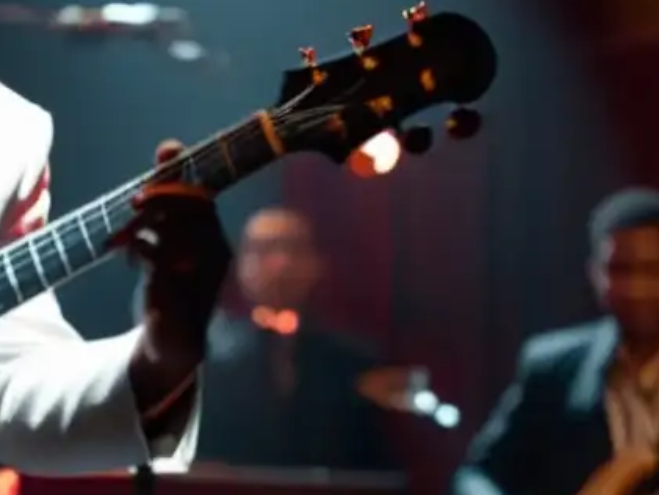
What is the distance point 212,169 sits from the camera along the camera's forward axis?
2.32m

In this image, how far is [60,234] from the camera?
2388mm

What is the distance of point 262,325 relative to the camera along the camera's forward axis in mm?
6064

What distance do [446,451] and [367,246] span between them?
32.1 inches

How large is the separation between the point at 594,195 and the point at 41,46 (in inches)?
85.1

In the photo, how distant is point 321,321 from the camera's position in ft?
25.9

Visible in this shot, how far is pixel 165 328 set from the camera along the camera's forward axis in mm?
2353

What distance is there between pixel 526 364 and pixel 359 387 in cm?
60

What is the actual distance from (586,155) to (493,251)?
0.50 meters

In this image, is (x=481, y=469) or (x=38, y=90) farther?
(x=38, y=90)

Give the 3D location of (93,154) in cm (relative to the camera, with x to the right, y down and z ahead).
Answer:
(-84, -33, 746)

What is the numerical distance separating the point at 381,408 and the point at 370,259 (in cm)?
164

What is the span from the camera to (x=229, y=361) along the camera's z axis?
19.5 ft

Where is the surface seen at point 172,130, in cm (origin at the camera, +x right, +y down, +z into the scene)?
(-56, -42, 753)

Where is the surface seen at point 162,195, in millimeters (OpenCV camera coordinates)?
(-179, -56, 2248)

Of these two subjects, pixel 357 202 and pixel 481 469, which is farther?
pixel 357 202

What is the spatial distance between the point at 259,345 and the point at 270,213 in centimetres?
53

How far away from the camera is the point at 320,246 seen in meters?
7.99

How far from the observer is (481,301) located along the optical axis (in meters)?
7.85

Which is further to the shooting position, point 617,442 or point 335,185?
point 335,185

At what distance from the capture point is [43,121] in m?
2.75
